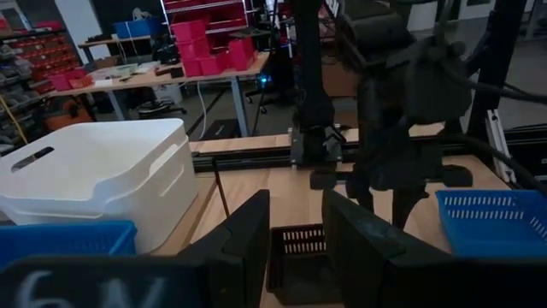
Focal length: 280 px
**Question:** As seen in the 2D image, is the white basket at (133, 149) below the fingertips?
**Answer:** No.

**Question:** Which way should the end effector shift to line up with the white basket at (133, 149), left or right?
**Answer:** Easy: left.

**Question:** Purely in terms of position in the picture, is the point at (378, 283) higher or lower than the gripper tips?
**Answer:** The point at (378, 283) is lower in the picture.

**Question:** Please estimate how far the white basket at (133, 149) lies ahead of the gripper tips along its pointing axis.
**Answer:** Approx. 0.273 metres.

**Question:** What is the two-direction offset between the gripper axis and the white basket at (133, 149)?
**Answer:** Move the gripper 0.212 metres to the left and 0.068 metres down.

